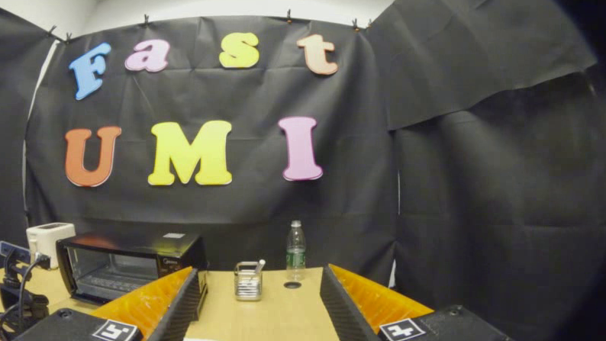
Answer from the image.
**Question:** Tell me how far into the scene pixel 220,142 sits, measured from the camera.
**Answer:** Approx. 38.9 in.

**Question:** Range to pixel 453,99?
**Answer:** Approx. 28.2 in.

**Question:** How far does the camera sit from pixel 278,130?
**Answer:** Approx. 41.1 in.

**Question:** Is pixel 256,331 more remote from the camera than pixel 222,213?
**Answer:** No.

